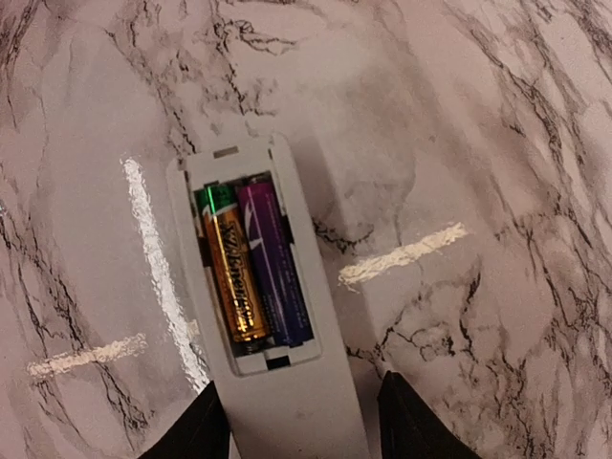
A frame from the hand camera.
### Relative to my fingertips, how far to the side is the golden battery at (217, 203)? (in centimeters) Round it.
left by 2cm

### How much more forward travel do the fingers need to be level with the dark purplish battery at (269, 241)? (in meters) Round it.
roughly 0.01m

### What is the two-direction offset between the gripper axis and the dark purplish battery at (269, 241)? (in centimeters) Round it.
left by 1cm; up by 5cm

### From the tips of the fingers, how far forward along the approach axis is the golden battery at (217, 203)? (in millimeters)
roughly 17mm

